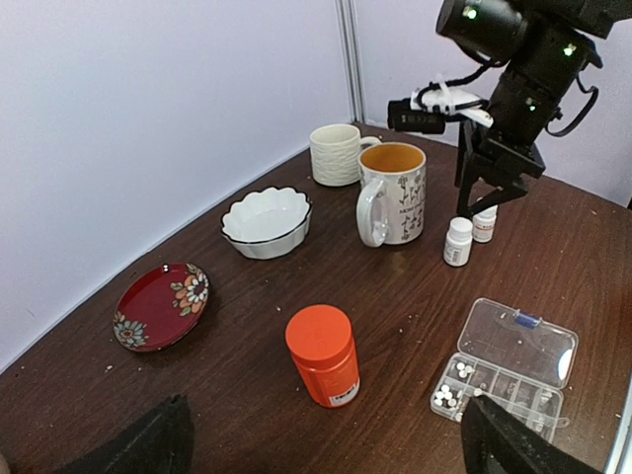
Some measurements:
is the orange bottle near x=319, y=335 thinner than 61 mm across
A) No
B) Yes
B
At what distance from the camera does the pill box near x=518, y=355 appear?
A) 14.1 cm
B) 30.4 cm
B
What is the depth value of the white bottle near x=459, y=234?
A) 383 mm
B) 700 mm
A
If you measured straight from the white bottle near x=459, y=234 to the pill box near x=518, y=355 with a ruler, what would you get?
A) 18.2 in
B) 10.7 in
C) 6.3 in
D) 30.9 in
C
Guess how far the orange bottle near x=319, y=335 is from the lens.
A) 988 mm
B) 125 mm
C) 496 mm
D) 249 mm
D
